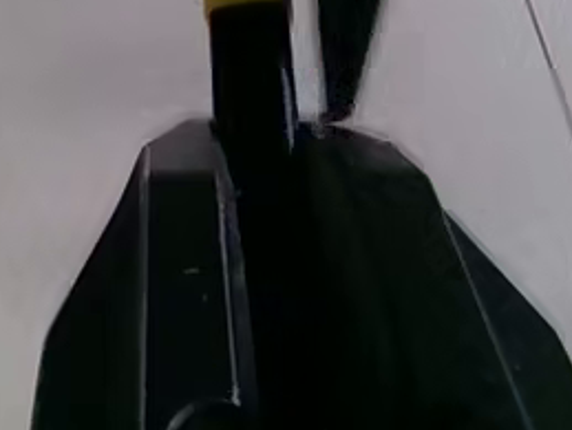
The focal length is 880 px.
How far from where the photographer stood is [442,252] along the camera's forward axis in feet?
0.23

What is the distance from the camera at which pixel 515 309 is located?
0.07m

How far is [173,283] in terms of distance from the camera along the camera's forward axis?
6.9 cm

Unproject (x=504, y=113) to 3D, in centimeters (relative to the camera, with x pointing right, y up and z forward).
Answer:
(5.8, 2.8, 24.8)

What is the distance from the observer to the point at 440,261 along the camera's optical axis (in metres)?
0.07

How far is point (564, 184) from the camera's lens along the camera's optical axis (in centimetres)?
24.8

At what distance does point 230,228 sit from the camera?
7.5cm

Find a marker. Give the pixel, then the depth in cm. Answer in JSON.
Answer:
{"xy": [250, 76], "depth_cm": 9.2}

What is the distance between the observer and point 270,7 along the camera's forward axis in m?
0.09

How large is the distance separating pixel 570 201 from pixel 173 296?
19.7 centimetres

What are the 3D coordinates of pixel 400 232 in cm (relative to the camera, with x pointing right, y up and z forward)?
(0.9, -0.1, 7.2)

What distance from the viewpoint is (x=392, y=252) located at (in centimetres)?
7.0
